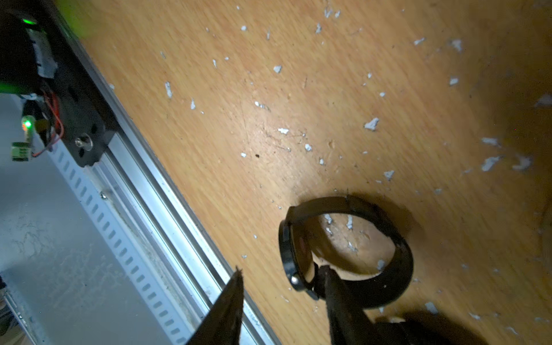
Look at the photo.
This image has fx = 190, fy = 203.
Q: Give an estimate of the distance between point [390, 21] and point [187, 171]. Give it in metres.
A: about 0.167 m
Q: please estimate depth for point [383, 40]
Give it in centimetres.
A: about 9.9 cm
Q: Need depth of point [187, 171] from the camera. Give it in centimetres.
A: about 16.5 cm
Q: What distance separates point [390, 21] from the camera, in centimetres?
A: about 9.7 cm
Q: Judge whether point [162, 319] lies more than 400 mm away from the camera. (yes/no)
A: no
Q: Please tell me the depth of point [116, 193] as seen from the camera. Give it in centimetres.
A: about 19.8 cm
